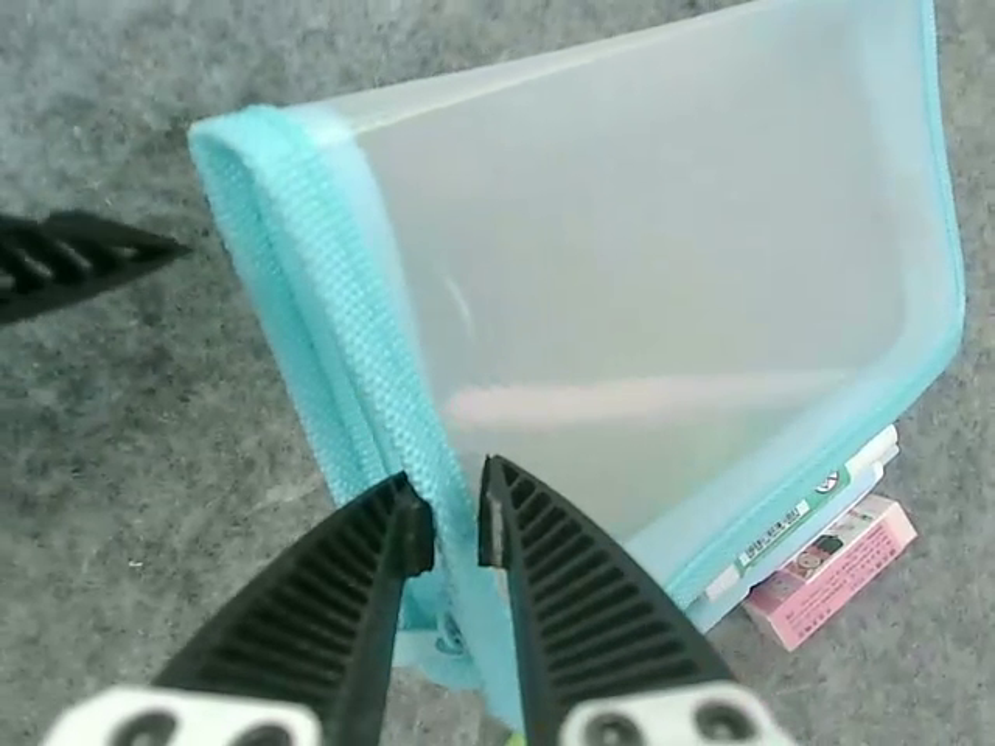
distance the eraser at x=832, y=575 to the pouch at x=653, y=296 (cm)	11.1
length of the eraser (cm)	6.1
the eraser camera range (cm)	22.6
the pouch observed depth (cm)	19.6
